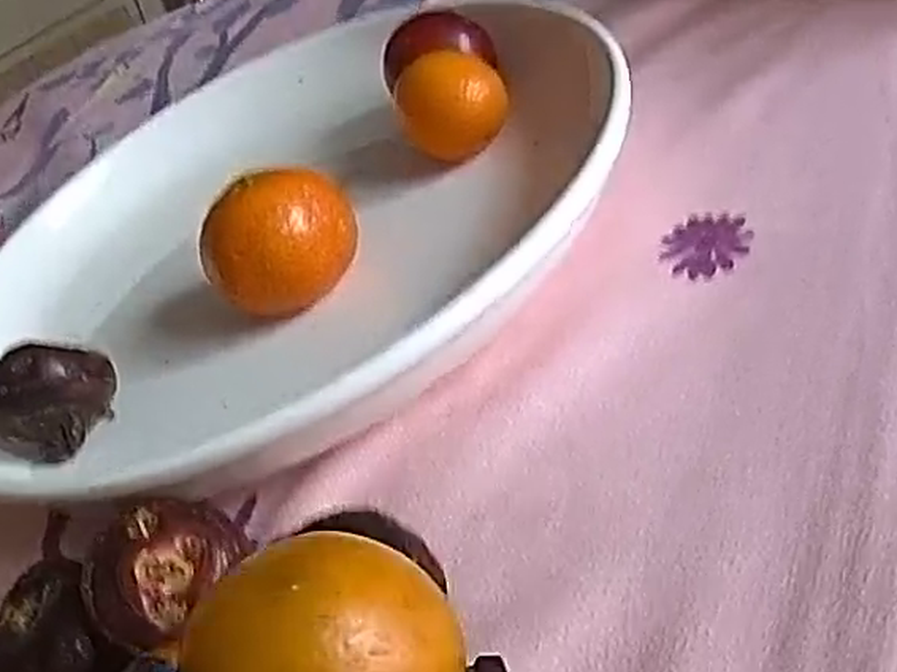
Question: If someone said the small orange seen at 278,233 is to the right of the dark wrinkled fruit seen at 40,398 in this photo, would they be wrong?
Answer: no

Question: Sweeping a sheet leftward across the whole view, which ends up covered first: the small orange seen at 278,233 or the dark wrinkled fruit seen at 40,398?
Answer: the small orange

Question: Where should a robot be, left or right of the plate seen at 224,398, to pull it away from the side edge of the picture it's nearest?
Answer: right

